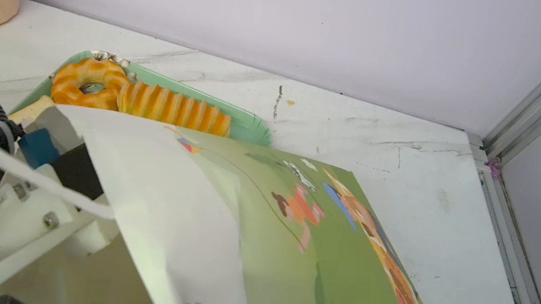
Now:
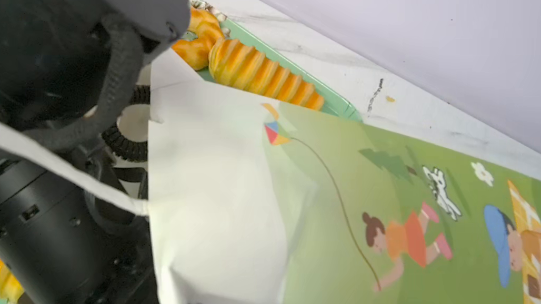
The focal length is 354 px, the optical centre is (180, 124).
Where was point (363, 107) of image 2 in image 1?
[269, 115]
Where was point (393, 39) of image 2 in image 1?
[282, 49]
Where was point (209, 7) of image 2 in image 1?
[111, 57]
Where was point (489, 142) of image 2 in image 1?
[379, 119]
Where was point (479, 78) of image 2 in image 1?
[357, 66]
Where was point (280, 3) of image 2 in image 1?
[179, 38]
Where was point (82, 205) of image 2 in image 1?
moved
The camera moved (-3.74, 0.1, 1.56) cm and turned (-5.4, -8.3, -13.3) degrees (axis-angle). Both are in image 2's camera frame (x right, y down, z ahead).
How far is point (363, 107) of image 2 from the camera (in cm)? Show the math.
Match in image 1: (269, 115)
Lens distortion: small
Corrected for the turn = (269, 115) rotated by (5.4, 8.3, 13.3) degrees = (330, 108)
Shift in x = 330 - 363 = -33 px
Pixels from centre = 330 - 180 = 150 px
Depth = (focal length * move right - pixels from centre * move ahead) / shift = (354 * (-3.74) - 150 * 1.56) / (-33) = (-1323.96 - 234) / (-33) = -1557.96 / (-33) = 47.2 cm
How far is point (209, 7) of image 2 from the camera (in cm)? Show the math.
Match in image 1: (111, 57)
Lens distortion: small, but non-square pixels can throw off triangulation
Depth by eye ~ 50.0 cm
